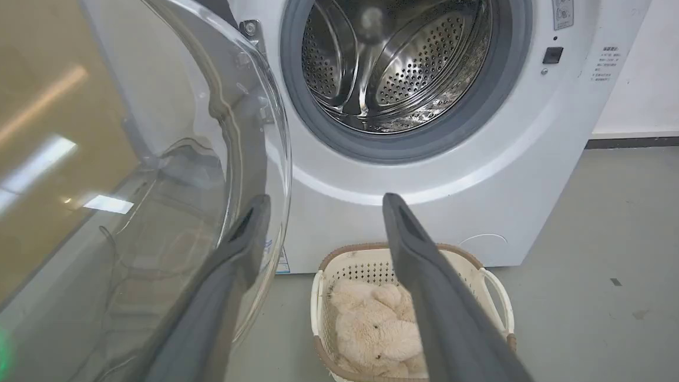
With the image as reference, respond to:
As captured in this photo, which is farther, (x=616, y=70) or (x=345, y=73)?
(x=345, y=73)

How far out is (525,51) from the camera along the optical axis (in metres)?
0.39

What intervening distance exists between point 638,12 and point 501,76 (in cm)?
17.5

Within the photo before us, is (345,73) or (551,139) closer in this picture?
(551,139)

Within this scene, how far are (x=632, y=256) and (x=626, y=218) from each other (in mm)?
153

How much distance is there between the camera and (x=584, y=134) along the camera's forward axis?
17.88 inches

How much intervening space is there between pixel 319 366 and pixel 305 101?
1.606 feet

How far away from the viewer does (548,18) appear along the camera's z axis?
0.37 m

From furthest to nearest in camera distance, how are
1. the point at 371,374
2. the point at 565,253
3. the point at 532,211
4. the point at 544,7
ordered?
the point at 565,253
the point at 532,211
the point at 371,374
the point at 544,7

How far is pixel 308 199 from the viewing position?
0.54 meters

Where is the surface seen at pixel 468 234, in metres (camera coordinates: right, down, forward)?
(0.265, 0.089, 0.598)

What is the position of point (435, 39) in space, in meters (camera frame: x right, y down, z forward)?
(0.234, -0.368, 0.693)

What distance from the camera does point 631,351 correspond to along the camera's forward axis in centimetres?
53.7

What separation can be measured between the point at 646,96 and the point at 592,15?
3.043ft

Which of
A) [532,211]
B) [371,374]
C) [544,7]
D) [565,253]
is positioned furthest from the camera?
[565,253]

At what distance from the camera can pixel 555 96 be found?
1.412 ft

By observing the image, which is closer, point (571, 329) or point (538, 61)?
point (538, 61)

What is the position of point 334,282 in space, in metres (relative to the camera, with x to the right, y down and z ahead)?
(-0.010, 0.177, 0.561)

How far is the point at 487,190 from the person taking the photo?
52.5 centimetres

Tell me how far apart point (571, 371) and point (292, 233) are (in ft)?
1.92

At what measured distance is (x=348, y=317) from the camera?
485 mm

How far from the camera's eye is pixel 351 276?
0.59 metres

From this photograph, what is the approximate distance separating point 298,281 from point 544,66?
64.2 centimetres
